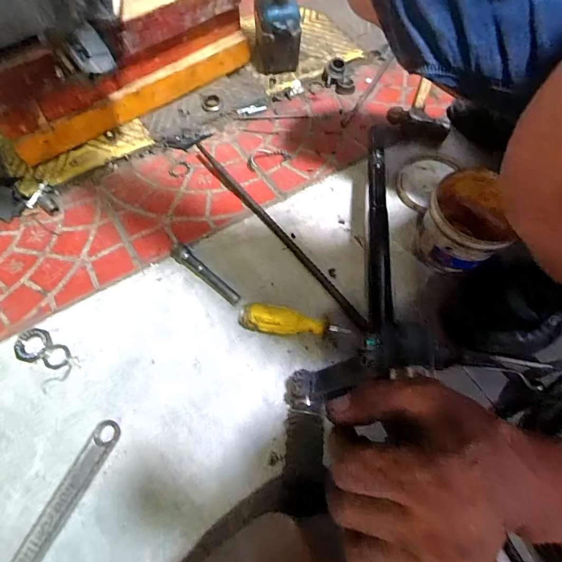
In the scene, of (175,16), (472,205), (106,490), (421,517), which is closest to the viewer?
(421,517)

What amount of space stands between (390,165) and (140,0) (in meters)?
0.498

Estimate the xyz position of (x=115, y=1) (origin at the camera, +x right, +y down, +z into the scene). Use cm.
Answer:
(-23.8, -40.1, 52.4)

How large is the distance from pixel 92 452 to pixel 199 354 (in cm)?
16.5

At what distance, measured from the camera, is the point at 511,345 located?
1.585ft

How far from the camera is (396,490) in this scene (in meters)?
0.195

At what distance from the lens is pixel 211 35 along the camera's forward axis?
70.8 cm

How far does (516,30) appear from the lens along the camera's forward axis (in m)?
0.365

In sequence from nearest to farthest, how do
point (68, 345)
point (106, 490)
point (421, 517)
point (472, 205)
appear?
point (421, 517)
point (106, 490)
point (68, 345)
point (472, 205)

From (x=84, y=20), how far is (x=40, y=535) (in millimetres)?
644

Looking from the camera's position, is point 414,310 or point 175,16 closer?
point 414,310

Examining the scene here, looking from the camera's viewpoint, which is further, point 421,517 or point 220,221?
point 220,221

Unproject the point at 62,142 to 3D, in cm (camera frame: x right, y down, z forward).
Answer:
(-38.2, -24.2, 63.7)

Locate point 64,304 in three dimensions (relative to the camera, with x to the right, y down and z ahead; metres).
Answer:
(-0.308, 0.033, 0.519)

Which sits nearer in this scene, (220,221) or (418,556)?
(418,556)

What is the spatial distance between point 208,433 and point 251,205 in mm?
347

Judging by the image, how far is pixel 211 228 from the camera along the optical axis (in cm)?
57.8

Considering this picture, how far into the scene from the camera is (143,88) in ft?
2.176

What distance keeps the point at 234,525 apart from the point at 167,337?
241 millimetres

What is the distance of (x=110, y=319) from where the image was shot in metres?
0.511

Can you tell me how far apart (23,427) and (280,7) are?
766 mm

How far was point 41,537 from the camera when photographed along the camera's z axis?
1.286 feet

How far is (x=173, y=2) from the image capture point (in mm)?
607
